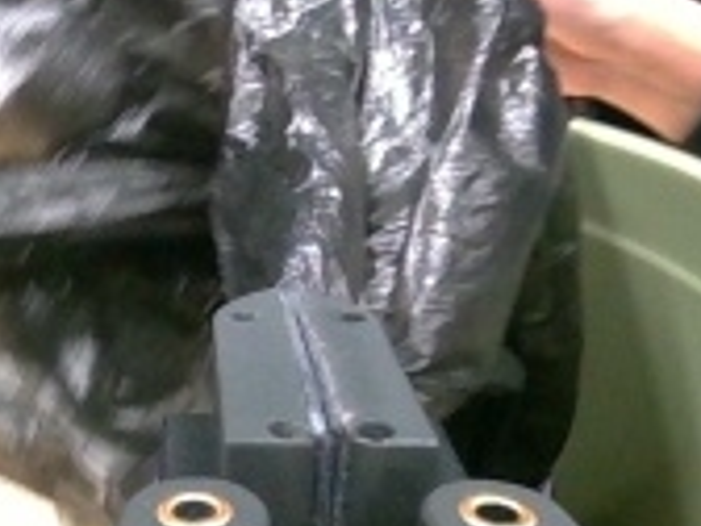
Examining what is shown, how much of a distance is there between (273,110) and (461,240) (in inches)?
1.80

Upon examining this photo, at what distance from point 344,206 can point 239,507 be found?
0.358 ft

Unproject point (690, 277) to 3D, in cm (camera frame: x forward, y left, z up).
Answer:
(28.7, -9.9, -0.5)

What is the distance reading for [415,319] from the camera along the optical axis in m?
0.165

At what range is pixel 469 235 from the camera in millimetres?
172

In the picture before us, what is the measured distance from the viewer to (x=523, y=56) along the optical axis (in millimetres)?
187

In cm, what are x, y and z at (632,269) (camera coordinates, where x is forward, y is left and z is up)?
(30.1, -8.6, -0.2)

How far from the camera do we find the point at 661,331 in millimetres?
295

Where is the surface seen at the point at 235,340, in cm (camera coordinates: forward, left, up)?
(10.6, 1.4, -0.9)

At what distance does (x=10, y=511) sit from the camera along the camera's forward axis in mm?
384

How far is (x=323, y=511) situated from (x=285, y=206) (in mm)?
100

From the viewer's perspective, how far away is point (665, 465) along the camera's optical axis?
292 mm

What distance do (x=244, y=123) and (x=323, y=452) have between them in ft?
0.369

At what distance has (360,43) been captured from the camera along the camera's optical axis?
0.192 metres

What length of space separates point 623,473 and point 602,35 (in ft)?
0.637

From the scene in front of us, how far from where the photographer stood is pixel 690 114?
1.377ft

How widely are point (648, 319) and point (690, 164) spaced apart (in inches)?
1.90

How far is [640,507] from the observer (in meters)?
0.299
